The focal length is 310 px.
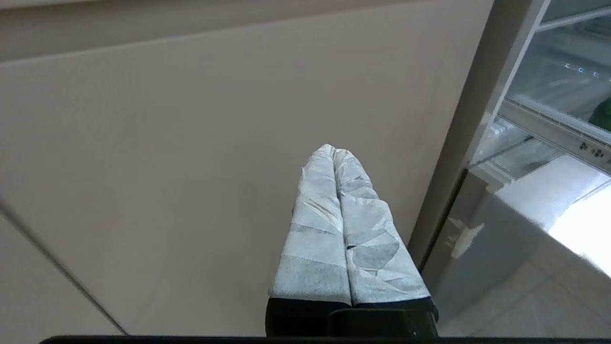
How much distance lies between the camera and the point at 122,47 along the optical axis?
23.9 centimetres

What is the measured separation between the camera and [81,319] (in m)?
0.379

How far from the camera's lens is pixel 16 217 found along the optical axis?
26.5cm

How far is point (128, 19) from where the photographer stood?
0.748 ft

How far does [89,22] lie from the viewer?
217 mm

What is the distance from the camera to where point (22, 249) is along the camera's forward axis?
282 mm

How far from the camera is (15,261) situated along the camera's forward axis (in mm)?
285

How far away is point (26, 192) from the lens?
0.258 m

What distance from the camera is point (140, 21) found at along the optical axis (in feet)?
0.763
